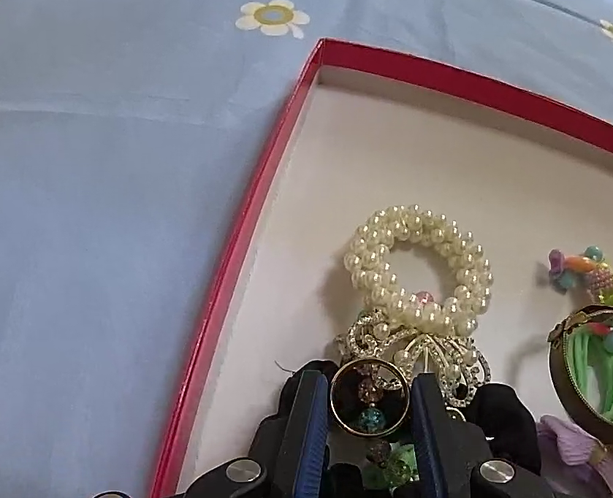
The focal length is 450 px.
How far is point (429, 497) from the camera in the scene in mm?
76

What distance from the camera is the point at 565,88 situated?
25.6 centimetres

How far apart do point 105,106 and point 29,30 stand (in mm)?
136

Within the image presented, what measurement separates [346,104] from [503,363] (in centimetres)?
14.7

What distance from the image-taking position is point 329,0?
0.28m

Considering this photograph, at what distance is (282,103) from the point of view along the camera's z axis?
0.22 metres

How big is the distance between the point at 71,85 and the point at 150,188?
10.2 cm

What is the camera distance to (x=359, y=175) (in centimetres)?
20.0

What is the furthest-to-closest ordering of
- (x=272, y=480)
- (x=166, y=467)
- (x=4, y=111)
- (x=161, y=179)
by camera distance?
(x=4, y=111) > (x=161, y=179) > (x=166, y=467) > (x=272, y=480)

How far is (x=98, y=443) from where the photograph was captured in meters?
0.13

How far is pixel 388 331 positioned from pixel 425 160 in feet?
0.33

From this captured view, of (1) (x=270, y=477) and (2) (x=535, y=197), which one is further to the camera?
(2) (x=535, y=197)

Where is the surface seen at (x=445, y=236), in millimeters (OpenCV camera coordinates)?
(54, -5, 172)

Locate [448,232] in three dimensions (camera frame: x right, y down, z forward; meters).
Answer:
(0.056, -0.007, 0.172)

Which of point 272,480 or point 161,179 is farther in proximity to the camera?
point 161,179

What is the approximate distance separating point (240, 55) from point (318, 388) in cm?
19.8

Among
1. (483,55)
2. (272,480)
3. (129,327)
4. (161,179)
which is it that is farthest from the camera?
(483,55)

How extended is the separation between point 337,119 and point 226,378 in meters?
0.14

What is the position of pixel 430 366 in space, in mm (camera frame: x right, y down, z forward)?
(38, 37, 134)

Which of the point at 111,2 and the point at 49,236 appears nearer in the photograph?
the point at 49,236

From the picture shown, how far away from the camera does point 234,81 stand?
22.6 centimetres

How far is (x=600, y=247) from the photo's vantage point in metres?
0.19

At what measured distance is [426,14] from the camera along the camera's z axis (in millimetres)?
279
